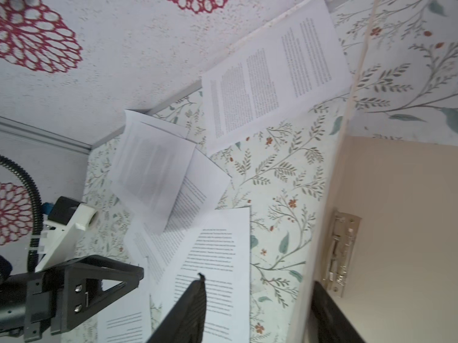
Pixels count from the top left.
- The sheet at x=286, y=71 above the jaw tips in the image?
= yes
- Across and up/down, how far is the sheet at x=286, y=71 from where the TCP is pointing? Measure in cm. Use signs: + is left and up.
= (-6.2, 8.2)
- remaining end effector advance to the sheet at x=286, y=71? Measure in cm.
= 35.7
